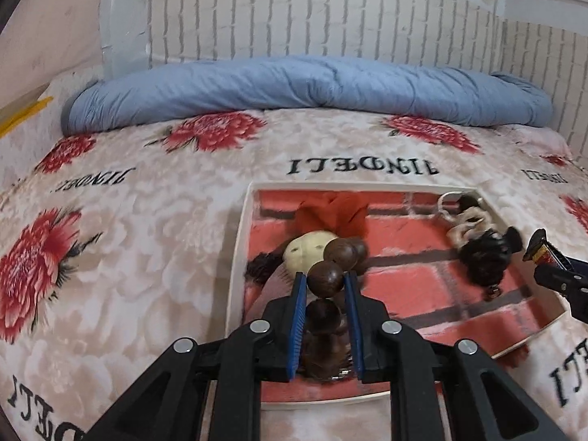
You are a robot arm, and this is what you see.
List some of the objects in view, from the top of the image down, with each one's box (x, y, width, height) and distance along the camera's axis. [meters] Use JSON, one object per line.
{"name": "red brick-pattern tray", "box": [248, 190, 301, 213], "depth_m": 0.236}
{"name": "red fabric bow", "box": [294, 192, 74, 46], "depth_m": 0.225}
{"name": "beige hair tie", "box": [447, 207, 47, 43], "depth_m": 0.277}

